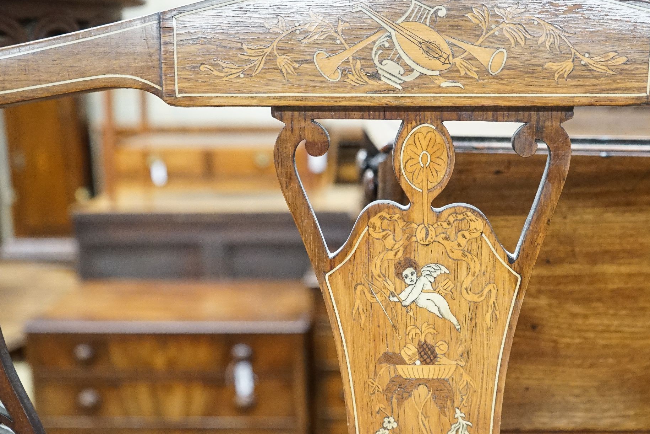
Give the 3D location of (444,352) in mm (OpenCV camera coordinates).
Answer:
(81, 92, 545)

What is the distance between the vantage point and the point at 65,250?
3.71 m

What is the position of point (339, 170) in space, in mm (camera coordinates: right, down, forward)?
(57, -175, 3079)

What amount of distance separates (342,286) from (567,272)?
393mm

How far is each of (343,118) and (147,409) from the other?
2.09m

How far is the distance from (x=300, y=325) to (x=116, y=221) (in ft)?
2.82

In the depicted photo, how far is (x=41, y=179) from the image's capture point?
373 centimetres

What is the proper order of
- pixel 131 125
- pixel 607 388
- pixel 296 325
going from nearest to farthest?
pixel 607 388 < pixel 296 325 < pixel 131 125

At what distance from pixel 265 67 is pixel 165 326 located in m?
1.98

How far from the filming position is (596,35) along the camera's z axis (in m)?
0.49

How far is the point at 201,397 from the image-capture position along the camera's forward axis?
2.43 meters

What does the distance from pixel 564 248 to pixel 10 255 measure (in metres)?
3.36

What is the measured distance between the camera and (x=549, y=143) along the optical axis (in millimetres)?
515

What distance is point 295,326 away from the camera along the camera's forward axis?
2.36 meters

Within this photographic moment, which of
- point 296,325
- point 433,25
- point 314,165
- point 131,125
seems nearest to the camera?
point 433,25

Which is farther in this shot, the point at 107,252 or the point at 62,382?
the point at 107,252

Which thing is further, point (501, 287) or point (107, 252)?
point (107, 252)

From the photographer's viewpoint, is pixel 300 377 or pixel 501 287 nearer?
pixel 501 287

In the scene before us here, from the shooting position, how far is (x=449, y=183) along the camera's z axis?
2.74 ft

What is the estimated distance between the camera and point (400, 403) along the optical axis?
0.56m

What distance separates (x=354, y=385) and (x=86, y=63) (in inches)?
10.7

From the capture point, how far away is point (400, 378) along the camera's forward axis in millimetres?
551

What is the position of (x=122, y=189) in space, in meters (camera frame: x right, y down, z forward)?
(-0.77, -0.10, 3.15)
